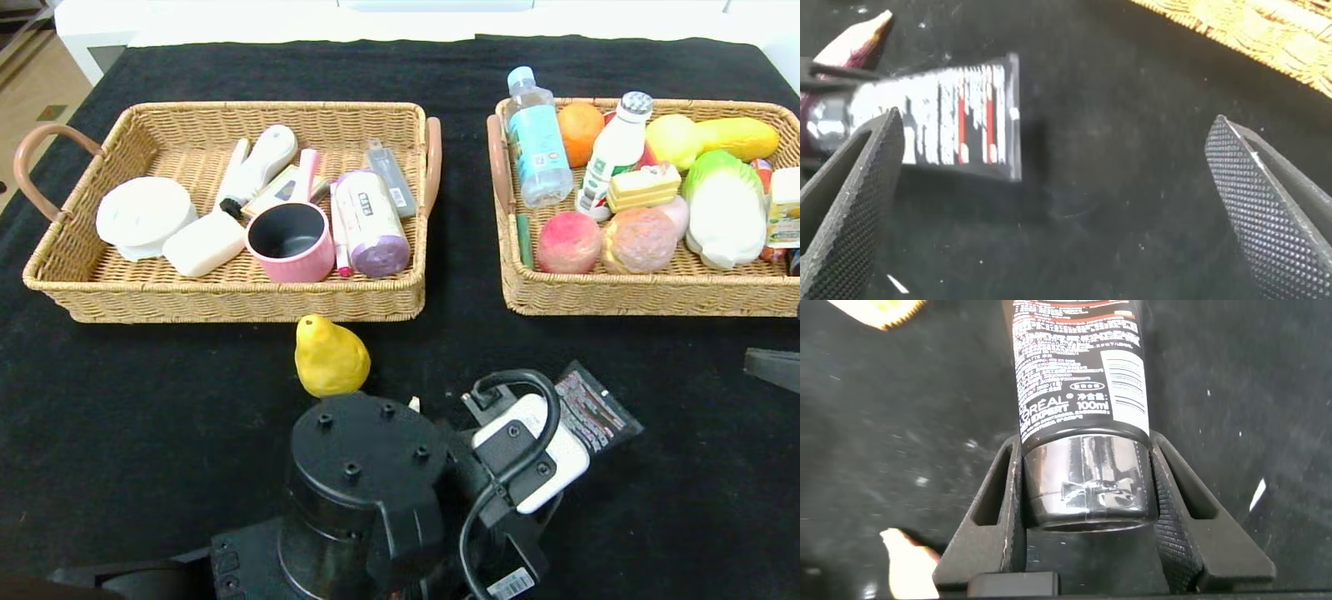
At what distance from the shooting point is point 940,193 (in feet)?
1.007

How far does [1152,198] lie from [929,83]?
158 millimetres

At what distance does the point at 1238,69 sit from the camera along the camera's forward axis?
0.278 metres

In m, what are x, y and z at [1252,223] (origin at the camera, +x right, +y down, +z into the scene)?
(0.046, 0.018, 0.110)

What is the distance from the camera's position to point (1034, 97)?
0.999 feet

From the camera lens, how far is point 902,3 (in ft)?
1.124

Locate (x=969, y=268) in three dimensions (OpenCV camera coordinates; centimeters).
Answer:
(-6.9, 8.5, 29.3)

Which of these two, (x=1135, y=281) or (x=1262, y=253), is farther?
(x=1135, y=281)

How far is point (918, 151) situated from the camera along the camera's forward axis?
0.241m

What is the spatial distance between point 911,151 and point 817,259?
0.575 feet

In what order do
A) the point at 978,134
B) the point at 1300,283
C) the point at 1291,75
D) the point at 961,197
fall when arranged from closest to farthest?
the point at 1300,283, the point at 978,134, the point at 1291,75, the point at 961,197

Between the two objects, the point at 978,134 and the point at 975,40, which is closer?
the point at 978,134

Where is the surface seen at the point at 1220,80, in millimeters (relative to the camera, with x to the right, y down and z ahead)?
(98, -45, 279)

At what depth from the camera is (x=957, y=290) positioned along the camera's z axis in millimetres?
292

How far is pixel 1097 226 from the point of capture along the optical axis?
0.280 metres

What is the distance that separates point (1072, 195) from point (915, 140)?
0.110 meters

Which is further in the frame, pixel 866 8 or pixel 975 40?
pixel 866 8

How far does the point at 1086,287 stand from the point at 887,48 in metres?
0.248

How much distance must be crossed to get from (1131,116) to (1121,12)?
0.077 meters

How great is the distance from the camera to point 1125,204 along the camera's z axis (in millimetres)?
279

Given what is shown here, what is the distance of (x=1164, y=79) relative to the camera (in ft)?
0.943

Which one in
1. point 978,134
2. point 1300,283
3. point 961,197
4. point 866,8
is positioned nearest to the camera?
point 1300,283

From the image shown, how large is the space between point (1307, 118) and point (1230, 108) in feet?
0.141
